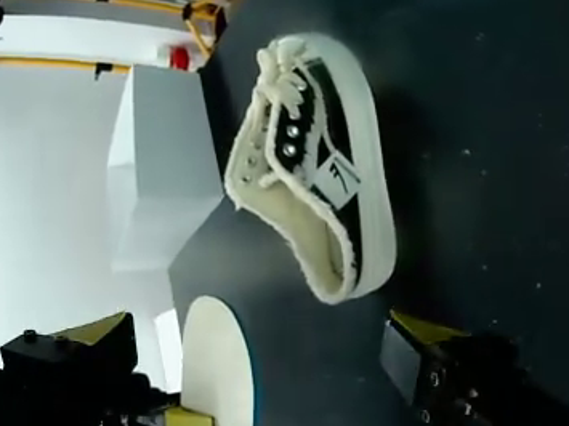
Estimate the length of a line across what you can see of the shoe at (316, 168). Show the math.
Real span ~ 13.8 cm
Opposite edges: (225, 182), (382, 158)
Span in the image = sqrt((382 - 225)**2 + (182 - 158)**2) = 159 px
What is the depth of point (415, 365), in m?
0.081
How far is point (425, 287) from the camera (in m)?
0.236
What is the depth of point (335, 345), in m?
0.319
